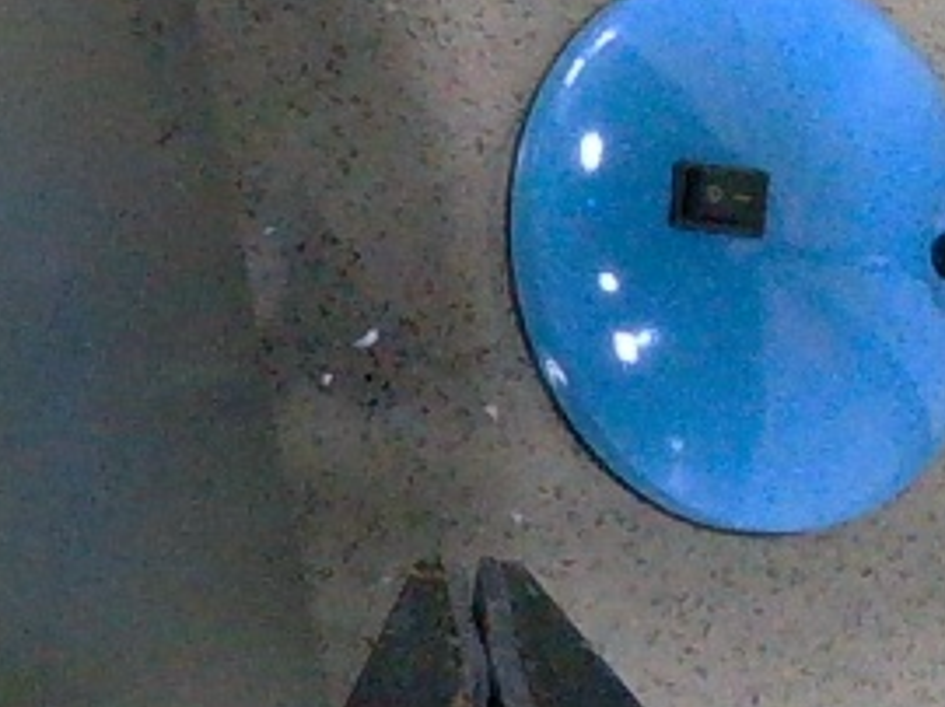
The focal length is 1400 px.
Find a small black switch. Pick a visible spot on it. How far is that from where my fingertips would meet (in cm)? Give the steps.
Where the fingertips would meet: at (427, 605), depth ≈ 10.0 cm
Small black switch: at (719, 194), depth ≈ 29.8 cm
Ahead = object depth - fingertip depth = 29.8 - 10.0 = 19.8 cm
Right of the fingertips ≈ 7.8 cm
Down from the fingertips ≈ -4.4 cm
Total distance = sqrt(ahead^2 + right^2 + down^2) = sqrt(19.8^2 + 7.8^2 + (-4.4)^2) = 21.7 cm
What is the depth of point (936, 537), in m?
0.360
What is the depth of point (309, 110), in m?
0.303
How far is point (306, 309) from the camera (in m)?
0.297
